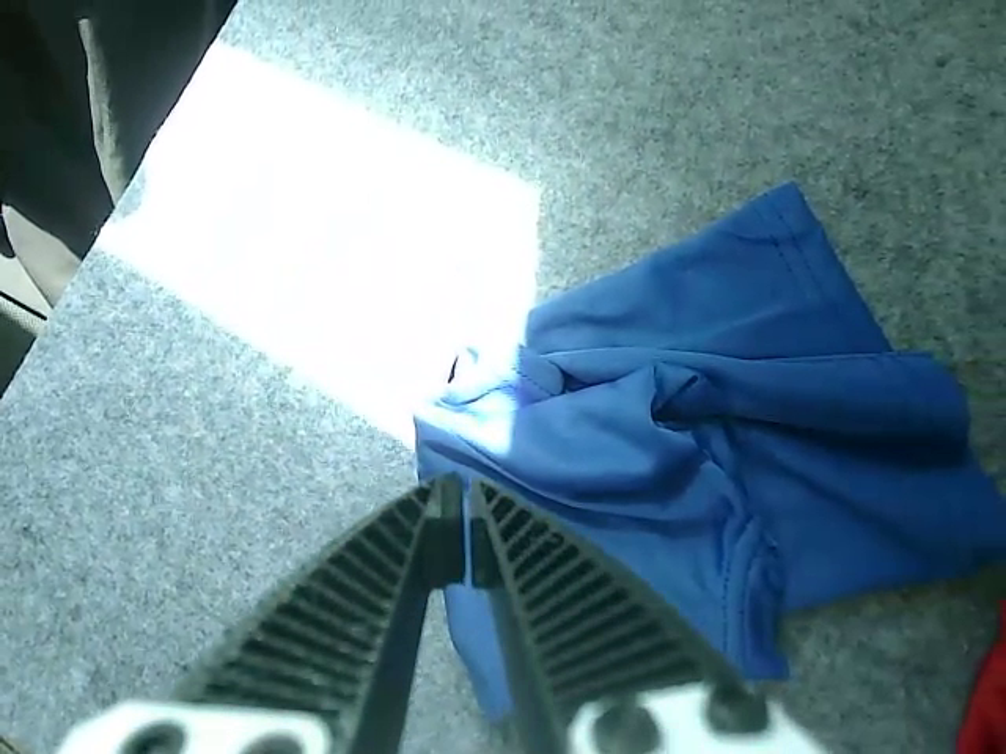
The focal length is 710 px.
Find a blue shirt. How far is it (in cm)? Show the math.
Pixel: (739, 426)
Edge pixels: (606, 275), (786, 612)
Size in pixels = √((786 - 606)² + (612 - 275)²) = 382 px
Physical size ≈ 15.2 cm
Depth = focal length · physical size / size in pixels = 710 · 15.2 / 382 = 28.3 cm
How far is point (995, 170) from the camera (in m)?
0.288
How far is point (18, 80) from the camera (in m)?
0.446
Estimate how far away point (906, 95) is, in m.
0.300
